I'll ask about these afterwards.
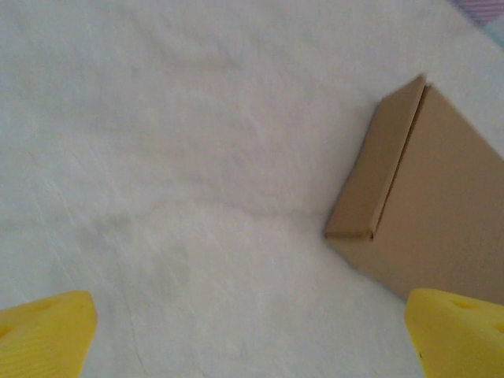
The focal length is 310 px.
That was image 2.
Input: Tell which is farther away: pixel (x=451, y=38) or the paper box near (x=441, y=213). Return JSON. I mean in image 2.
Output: {"result": "pixel (x=451, y=38)"}
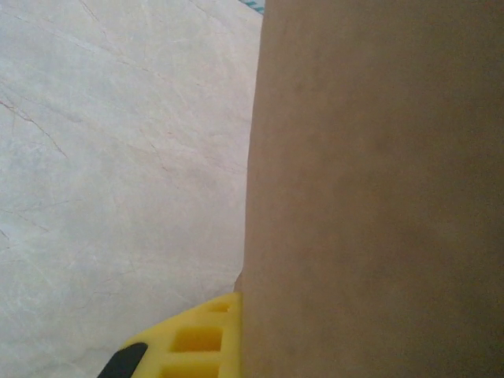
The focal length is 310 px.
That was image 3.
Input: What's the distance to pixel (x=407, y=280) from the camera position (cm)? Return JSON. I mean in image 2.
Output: {"result_cm": 24.3}
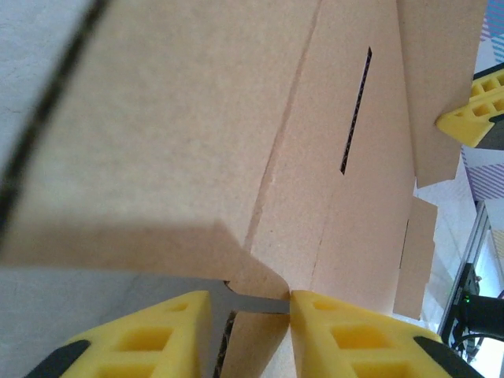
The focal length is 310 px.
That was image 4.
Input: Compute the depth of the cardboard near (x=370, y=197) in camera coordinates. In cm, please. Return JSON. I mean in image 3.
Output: {"result_cm": 4.9}
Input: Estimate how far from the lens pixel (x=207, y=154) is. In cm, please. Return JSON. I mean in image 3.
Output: {"result_cm": 24.1}
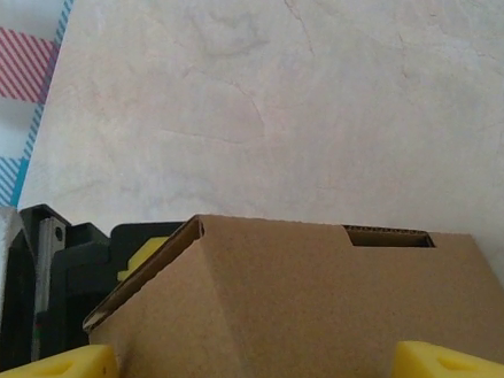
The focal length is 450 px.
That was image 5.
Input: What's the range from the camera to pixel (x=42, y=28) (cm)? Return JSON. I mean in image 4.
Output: {"result_cm": 16.4}
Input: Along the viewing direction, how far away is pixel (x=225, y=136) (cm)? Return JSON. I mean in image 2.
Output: {"result_cm": 24.1}
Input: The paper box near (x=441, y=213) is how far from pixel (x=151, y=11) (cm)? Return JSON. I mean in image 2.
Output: {"result_cm": 27.7}
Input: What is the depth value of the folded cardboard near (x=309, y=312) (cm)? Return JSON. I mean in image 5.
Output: {"result_cm": 9.8}
